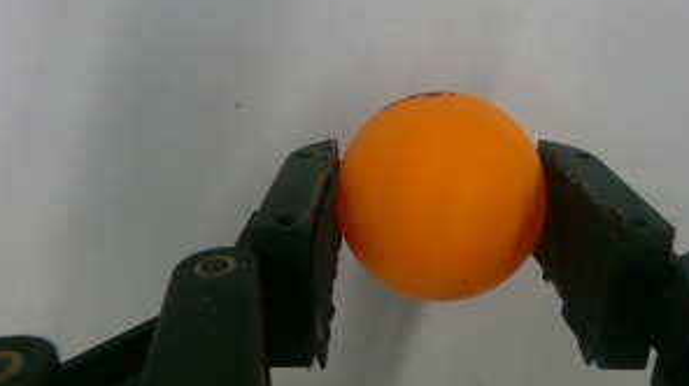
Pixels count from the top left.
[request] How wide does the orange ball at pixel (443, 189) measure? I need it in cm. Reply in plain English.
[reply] About 3.5 cm.
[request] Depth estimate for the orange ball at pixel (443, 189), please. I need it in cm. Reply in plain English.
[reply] Depth: 7.8 cm.
